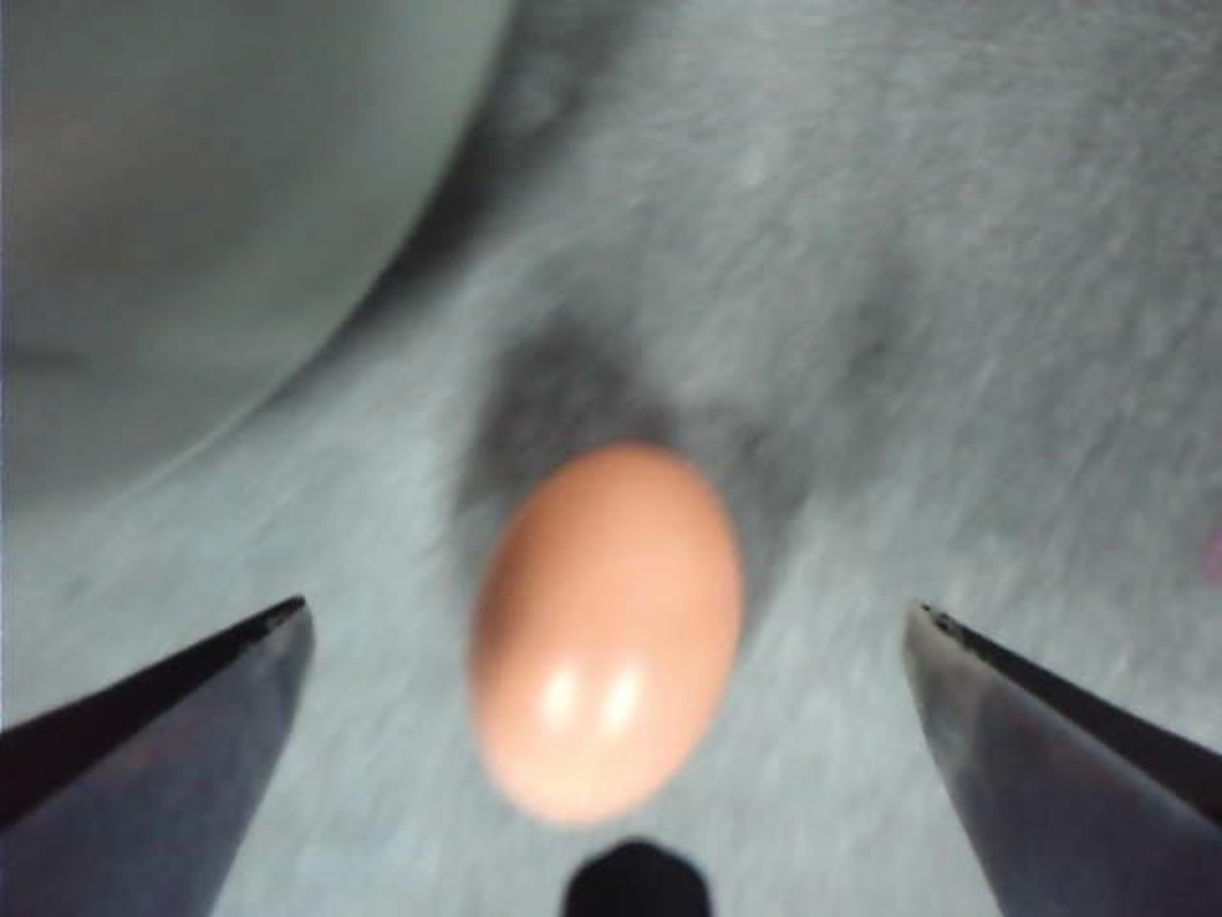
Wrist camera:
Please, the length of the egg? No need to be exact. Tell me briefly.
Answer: The object referred to as the egg is roughly 0.06 m long.
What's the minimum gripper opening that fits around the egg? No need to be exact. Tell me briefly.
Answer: Measured across, the egg comes to 0.04 m.
